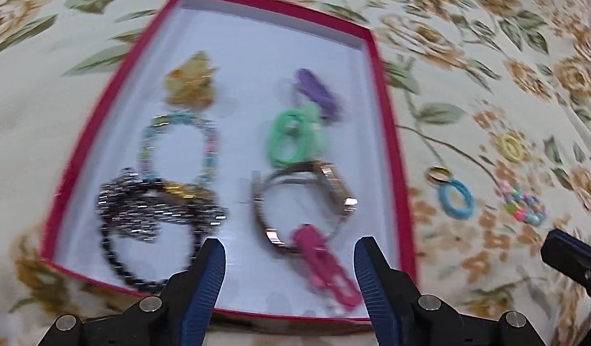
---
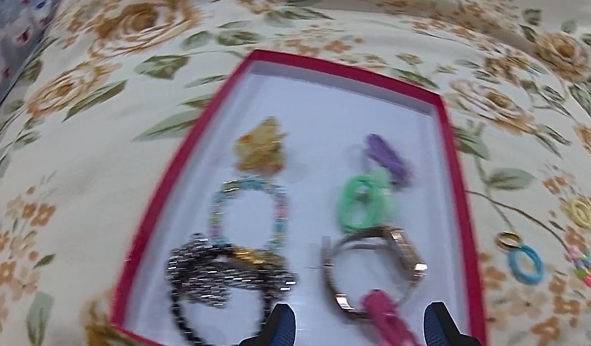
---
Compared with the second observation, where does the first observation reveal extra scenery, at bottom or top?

bottom

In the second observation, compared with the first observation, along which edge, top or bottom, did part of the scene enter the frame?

top

